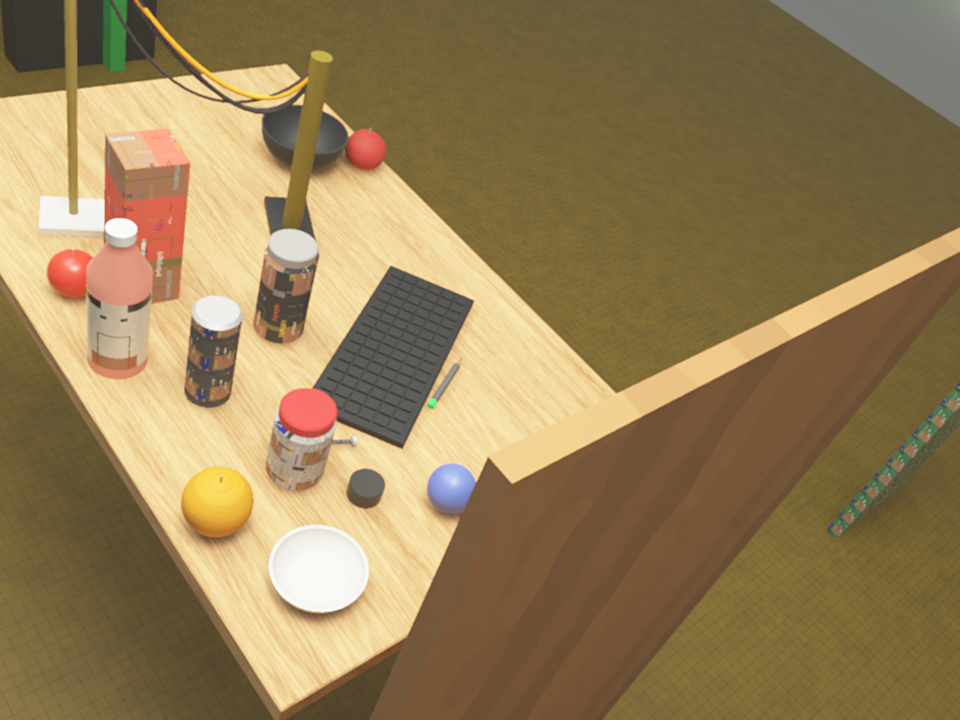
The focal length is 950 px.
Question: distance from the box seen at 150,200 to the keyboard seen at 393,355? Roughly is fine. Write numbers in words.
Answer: Thirty-four centimetres.

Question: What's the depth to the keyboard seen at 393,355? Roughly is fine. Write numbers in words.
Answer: One hundred twenty-one centimetres.

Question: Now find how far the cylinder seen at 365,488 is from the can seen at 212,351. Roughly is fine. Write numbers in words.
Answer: Twenty-two centimetres.

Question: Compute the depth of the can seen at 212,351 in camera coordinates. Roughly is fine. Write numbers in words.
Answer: One hundred two centimetres.

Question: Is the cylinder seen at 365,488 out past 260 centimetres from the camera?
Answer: No.

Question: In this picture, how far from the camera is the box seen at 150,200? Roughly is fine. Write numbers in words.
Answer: One hundred seven centimetres.

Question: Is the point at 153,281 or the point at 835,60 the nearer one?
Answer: The point at 153,281.

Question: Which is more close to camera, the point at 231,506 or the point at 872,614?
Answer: The point at 231,506.

